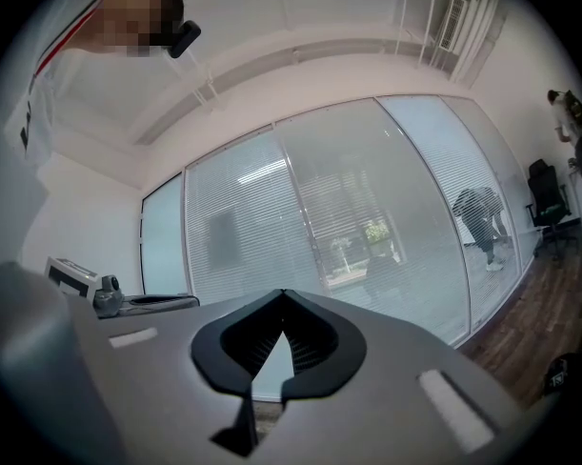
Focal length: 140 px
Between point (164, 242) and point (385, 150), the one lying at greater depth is point (164, 242).
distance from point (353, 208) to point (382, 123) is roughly 0.723 m
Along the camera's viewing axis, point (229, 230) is 0.918 m out.
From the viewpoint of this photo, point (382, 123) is 0.780 m away.
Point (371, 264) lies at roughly 0.706 m from the camera.
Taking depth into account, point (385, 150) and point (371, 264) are 0.730 m apart.
